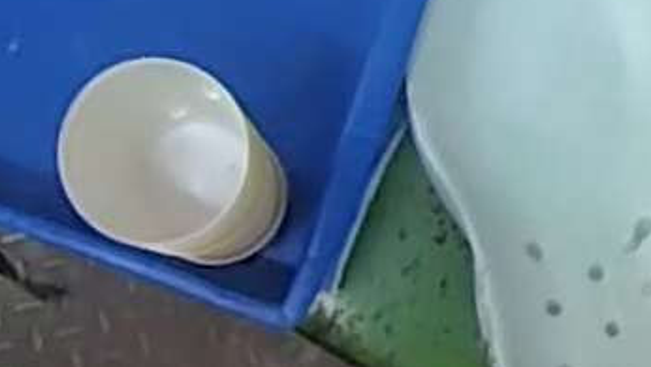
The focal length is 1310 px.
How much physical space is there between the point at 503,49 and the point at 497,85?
1.8 centimetres

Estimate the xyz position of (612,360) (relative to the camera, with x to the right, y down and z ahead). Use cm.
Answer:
(12.6, 7.8, 56.8)

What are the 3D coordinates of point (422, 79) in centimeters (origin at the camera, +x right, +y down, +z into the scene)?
(4.6, -4.9, 61.6)

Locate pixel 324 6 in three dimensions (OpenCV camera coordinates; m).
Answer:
(0.000, -0.093, 0.693)

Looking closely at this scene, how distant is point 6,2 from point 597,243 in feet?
1.222

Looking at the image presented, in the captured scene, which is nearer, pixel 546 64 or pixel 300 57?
pixel 546 64

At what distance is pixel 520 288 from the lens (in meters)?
0.579

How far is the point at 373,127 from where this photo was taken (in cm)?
59.6

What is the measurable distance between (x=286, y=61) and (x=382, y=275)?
0.412 ft

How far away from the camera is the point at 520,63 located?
2.014ft

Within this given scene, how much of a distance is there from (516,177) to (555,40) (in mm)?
68

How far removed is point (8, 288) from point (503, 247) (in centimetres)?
68.2

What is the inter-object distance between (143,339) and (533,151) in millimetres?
591

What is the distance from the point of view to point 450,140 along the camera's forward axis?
1.996 ft

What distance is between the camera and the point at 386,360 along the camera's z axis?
0.702 meters

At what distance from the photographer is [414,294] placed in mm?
706

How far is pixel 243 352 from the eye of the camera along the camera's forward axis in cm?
110.8

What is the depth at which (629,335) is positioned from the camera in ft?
1.867

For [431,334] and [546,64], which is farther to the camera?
[431,334]

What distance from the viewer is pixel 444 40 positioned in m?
0.621
